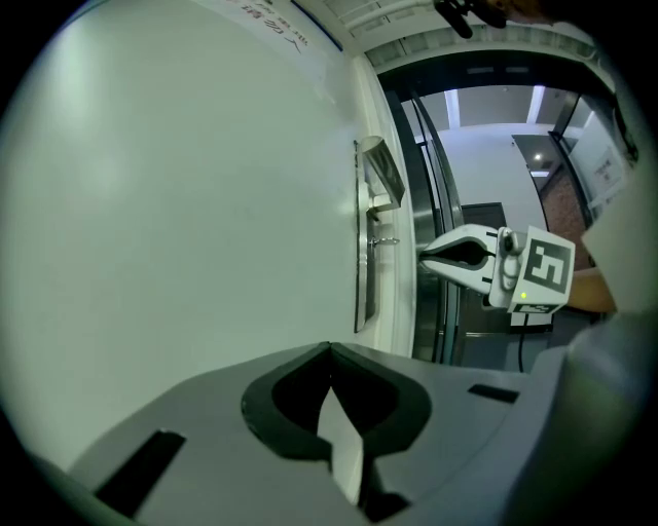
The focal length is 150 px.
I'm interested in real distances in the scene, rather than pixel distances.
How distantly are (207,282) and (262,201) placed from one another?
0.070m

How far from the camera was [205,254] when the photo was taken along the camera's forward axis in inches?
3.06

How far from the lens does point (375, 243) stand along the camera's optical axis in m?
0.243

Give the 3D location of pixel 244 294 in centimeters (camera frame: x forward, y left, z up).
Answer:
(9.6, 5.7, -2.1)

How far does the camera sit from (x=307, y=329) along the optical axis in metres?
0.140

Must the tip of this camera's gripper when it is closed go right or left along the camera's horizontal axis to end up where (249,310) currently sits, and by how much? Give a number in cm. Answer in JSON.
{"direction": "left", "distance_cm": 6.3}

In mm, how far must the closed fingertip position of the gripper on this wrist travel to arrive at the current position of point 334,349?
15

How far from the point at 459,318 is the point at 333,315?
53.4 centimetres

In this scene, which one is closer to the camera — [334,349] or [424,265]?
[334,349]

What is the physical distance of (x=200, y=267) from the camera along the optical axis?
0.076 m

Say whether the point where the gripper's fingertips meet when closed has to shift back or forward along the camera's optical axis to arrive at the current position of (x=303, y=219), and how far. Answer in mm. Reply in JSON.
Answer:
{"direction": "forward", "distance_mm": 33}

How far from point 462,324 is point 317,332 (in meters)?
0.565

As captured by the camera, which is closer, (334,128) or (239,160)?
(239,160)

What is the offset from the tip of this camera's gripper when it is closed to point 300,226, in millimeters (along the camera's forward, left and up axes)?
(29, 33, 88)

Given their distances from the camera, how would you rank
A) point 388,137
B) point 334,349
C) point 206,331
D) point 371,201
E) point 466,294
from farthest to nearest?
point 466,294 → point 388,137 → point 371,201 → point 334,349 → point 206,331

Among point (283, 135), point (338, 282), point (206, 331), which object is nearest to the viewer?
point (206, 331)

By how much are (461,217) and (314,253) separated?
61.3 cm

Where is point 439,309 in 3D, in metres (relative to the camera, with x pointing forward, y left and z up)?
(0.453, -0.380, -0.159)

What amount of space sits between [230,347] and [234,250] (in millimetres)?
65

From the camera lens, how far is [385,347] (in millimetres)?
258

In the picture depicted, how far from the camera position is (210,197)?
0.079 meters

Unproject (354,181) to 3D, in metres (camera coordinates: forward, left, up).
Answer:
(0.229, -0.041, 0.132)

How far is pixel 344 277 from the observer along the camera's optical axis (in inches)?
7.62

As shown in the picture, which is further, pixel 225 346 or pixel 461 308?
pixel 461 308

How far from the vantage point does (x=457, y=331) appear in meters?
0.425

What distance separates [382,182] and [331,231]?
93 mm

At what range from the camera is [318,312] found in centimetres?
15.3
